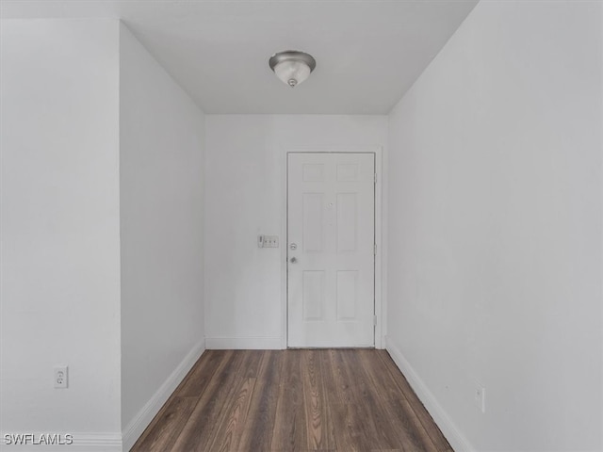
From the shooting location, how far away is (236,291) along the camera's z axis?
121 inches

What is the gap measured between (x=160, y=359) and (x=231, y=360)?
2.78 ft

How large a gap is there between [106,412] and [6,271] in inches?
36.0

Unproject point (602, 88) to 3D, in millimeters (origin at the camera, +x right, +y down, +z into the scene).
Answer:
(856, -392, 896)

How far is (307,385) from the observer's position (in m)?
2.38

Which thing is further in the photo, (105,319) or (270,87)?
(270,87)

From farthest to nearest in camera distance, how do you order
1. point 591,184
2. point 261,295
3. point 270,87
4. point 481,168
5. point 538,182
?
point 261,295
point 270,87
point 481,168
point 538,182
point 591,184

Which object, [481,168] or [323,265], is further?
[323,265]

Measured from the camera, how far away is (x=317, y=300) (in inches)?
122

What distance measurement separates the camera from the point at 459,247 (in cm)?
171

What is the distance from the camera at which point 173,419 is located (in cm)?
198

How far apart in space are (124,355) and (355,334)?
2.08 metres

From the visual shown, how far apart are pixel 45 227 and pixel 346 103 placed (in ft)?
7.68

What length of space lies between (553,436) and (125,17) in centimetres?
260

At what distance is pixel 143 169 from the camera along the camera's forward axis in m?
1.91

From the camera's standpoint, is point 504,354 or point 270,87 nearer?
point 504,354

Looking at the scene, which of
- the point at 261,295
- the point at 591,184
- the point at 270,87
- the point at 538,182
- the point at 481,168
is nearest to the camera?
the point at 591,184

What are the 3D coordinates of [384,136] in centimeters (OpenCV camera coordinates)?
(82, -88, 310)

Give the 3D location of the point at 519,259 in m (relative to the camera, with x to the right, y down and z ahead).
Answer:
(0.85, 0.13, 1.23)

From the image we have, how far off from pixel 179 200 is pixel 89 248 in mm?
892

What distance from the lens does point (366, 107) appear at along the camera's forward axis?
2895 mm

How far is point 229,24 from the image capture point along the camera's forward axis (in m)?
1.71

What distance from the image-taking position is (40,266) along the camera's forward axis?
1.66 metres
